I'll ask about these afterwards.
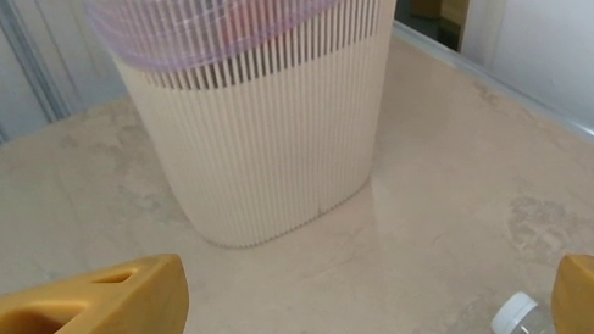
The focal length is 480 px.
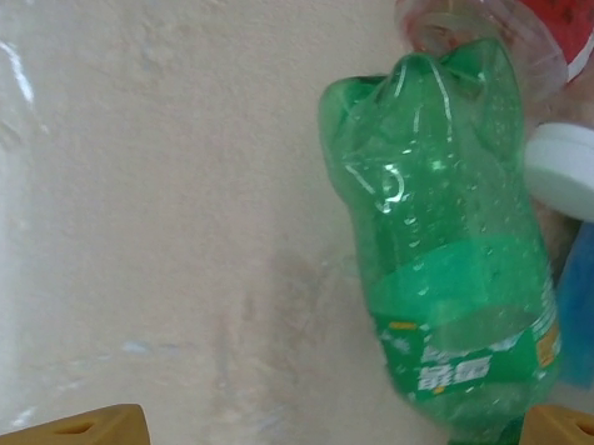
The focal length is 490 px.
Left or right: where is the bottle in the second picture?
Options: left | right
right
